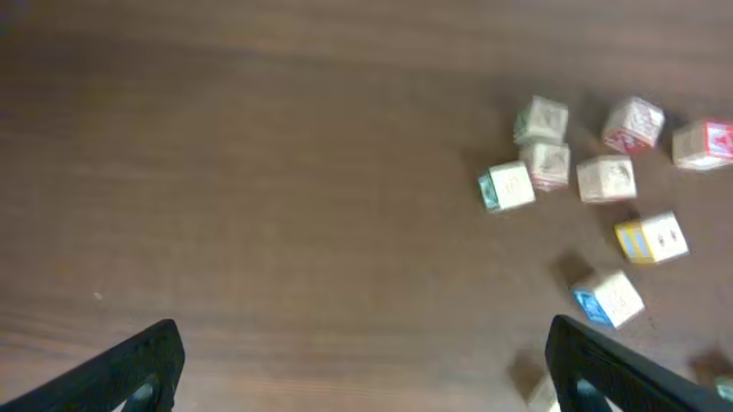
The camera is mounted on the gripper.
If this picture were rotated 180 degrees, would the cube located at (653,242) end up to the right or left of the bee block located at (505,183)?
Left

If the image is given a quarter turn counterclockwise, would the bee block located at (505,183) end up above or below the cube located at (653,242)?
Below

